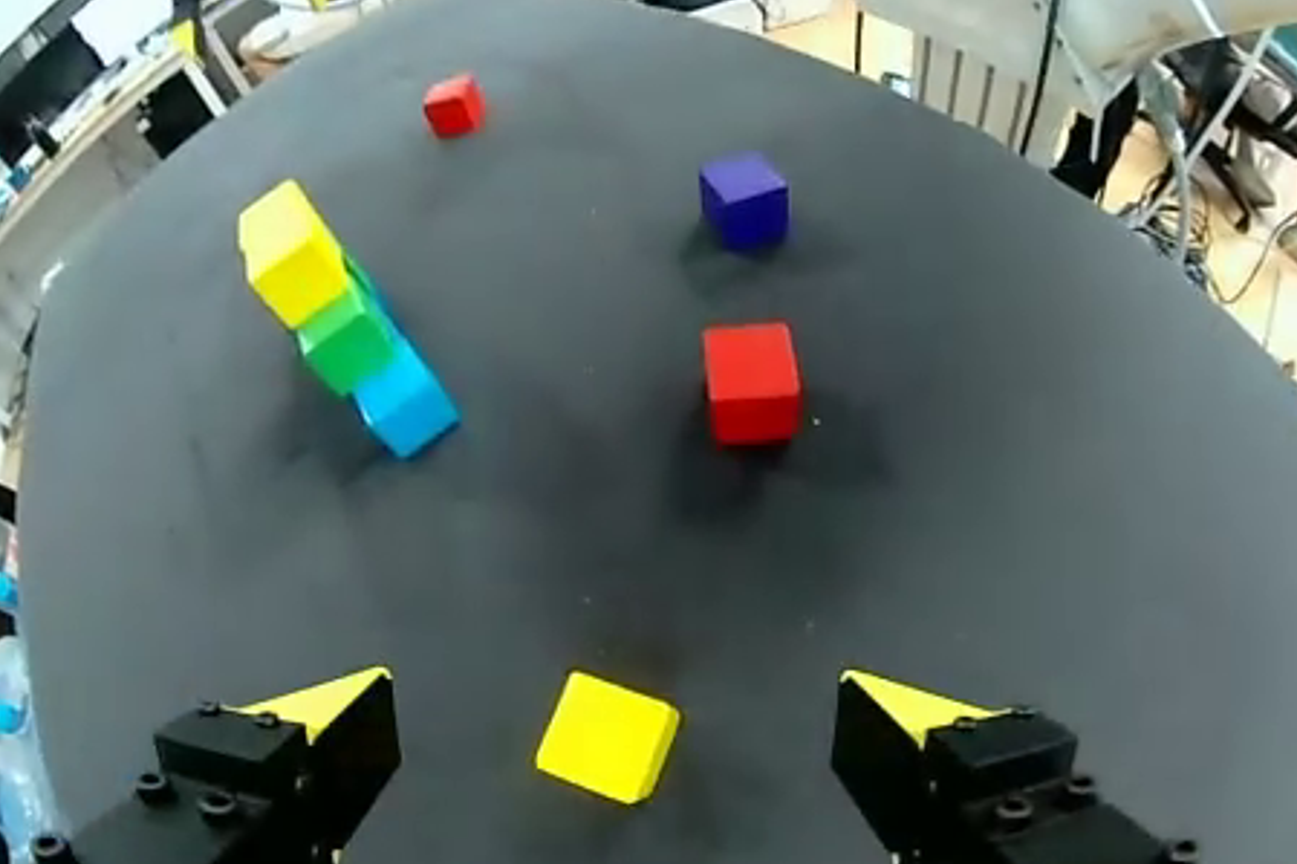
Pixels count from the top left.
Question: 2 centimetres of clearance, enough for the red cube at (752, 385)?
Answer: no

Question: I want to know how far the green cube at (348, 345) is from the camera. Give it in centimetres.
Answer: 21.4 centimetres

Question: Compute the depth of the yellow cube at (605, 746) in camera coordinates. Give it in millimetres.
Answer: 154 millimetres

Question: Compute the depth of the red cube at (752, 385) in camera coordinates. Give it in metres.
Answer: 0.196 metres

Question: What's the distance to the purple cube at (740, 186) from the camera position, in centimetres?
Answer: 24.1 centimetres

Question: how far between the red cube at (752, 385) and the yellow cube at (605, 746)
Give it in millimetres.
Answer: 121 millimetres

